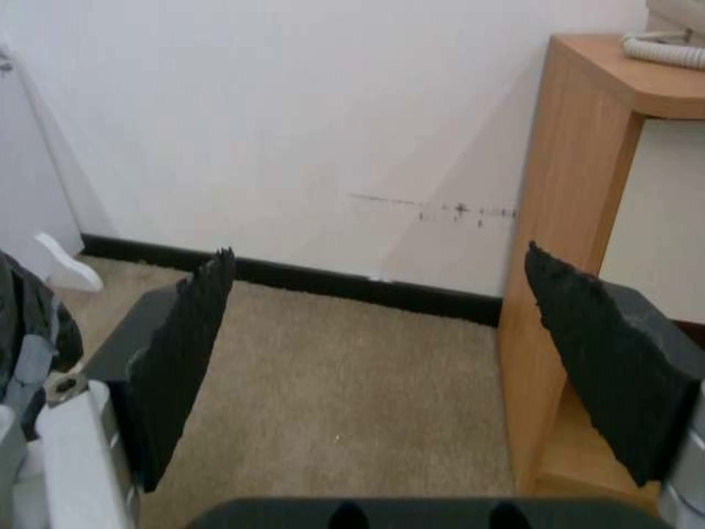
**Question:** Does the camera see the spot at [365, 436] from a shorter distance than the spot at [58, 275]? (Y/N)
**Answer:** Y.

**Question:** Give me the range from the camera to the spot at [617, 405]. Reply in plain English.
**Answer:** Relative to the camera, the spot at [617, 405] sits at a depth of 8.8 centimeters.

**Question:** Let me check the distance from the spot at [365, 436] to the spot at [165, 163]. Reply in plain English.
**Answer:** A string stretched from the spot at [365, 436] to the spot at [165, 163] would measure 63.4 centimeters.

**Question:** how far away is the spot at [562, 176] from the camera in this shot
Reply in plain English.
**Answer:** Seen from the camera, the spot at [562, 176] lies at a depth of 46.0 centimeters.

**Question:** What's the distance to the spot at [331, 377] from the camera position? Reply in plain English.
**Answer:** The photo places the spot at [331, 377] at a depth of 70.0 centimeters.

**Question:** What's the length of the vector from the spot at [331, 377] to the spot at [562, 176]? Reply in plain English.
**Answer:** The estimated distance from the spot at [562, 176] to the spot at [331, 377] is 46.5 centimeters.

**Question:** Please tell me the depth of the spot at [165, 163] as seen from the camera. Reply in plain English.
**Answer:** From the viewpoint of this photo, the spot at [165, 163] is 82.4 centimeters away.

**Question:** At what distance from the camera does the spot at [149, 270] appear? Reply in plain English.
**Answer:** From the viewpoint of this photo, the spot at [149, 270] is 93.6 centimeters away.

